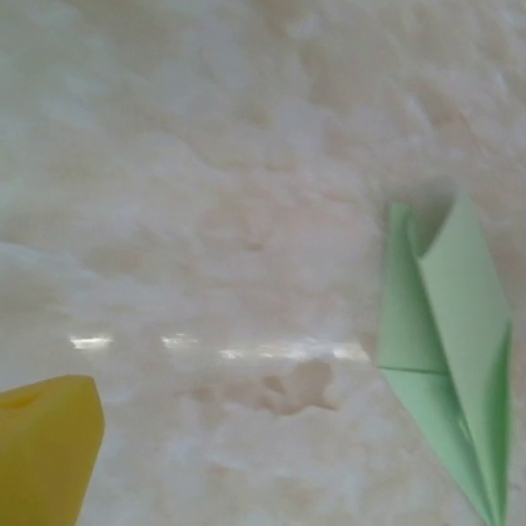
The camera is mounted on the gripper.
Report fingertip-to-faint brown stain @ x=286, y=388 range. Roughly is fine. Around 18 cm.
